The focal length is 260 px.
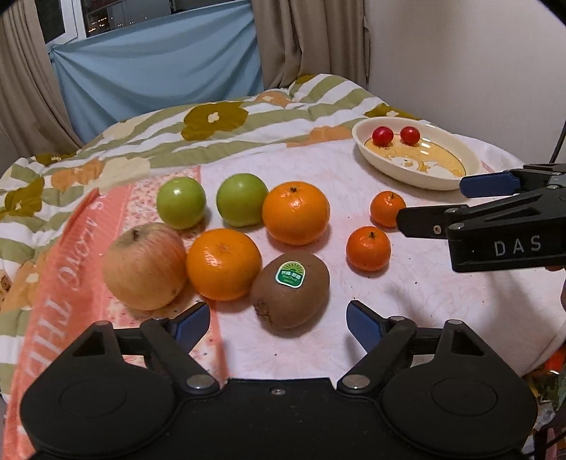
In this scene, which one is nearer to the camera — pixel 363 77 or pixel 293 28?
pixel 293 28

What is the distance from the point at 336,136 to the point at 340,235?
641 millimetres

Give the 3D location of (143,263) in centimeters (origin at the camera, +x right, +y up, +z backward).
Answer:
(-9.5, -1.2, -16.7)

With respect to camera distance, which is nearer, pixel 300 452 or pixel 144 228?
pixel 300 452

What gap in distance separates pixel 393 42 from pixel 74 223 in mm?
1492

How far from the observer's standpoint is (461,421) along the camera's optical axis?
38 mm

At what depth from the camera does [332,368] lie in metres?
0.16

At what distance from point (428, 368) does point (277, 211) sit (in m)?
0.18

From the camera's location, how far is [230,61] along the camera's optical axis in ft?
3.95

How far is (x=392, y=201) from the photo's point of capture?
0.23 metres

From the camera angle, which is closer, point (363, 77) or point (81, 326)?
point (81, 326)

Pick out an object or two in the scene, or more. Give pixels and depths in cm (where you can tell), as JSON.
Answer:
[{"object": "cream duck dish", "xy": [438, 182], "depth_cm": 25.8}, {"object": "sticker", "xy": [290, 275], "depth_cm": 17.3}, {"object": "pink cloth", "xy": [406, 311]}, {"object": "reddish apple", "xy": [145, 265], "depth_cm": 16.8}]

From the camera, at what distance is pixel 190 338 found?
0.12m

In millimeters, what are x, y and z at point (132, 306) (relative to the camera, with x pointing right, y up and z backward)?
(-112, -47, -176)

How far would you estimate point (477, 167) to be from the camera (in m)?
0.28

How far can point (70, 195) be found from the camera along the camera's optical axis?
2.269 ft

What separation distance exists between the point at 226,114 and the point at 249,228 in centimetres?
78.3

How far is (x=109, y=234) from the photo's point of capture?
275 millimetres
